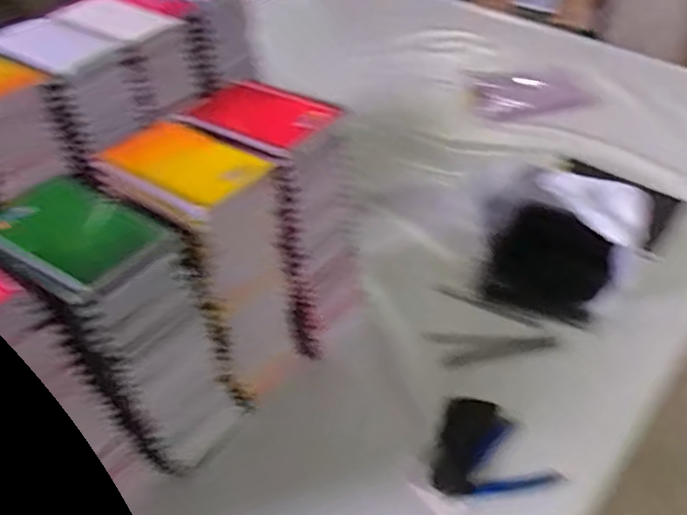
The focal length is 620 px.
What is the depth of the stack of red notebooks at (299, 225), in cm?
66.8
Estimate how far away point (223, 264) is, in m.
0.560
